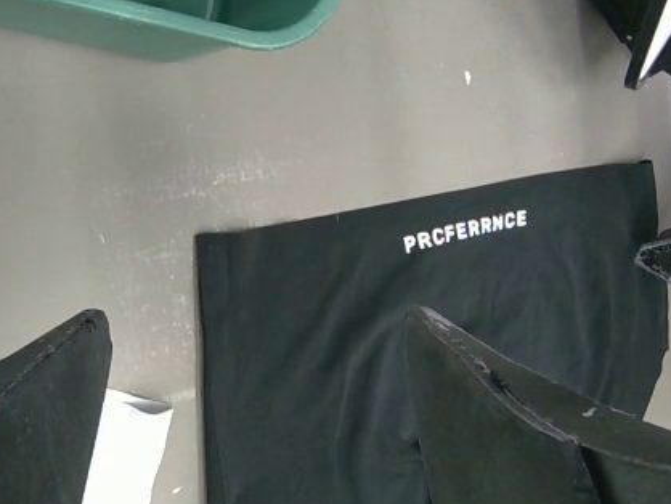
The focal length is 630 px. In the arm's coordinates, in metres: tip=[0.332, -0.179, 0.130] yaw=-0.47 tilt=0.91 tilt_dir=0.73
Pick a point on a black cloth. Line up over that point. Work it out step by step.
Black cloth: pixel (318, 503)
Going straight down, the gripper lands at: (137, 279)
Gap right in the image ≈ 0.088 m
Gap up in the image ≈ -0.112 m
Image right, in the arm's axes = (cos(yaw), sin(yaw)) = (cos(-0.47), sin(-0.47)) = (0.892, -0.453)
Image up, in the arm's axes = (-sin(yaw), cos(yaw)) = (0.453, 0.892)
Move = gap right × image right + gap up × image up = 0.088 × (0.892, -0.453) + (-0.112) × (0.453, 0.892) = (0.028, -0.140) m
Goal = tip + move = (0.332, -0.179) + (0.028, -0.140) = (0.360, -0.319) m
Length of the move = √(0.028² + (-0.140)²) = 0.143 m
Lined up before the move (within 0.02 m)? 0.143 ≥ 0.02, so no
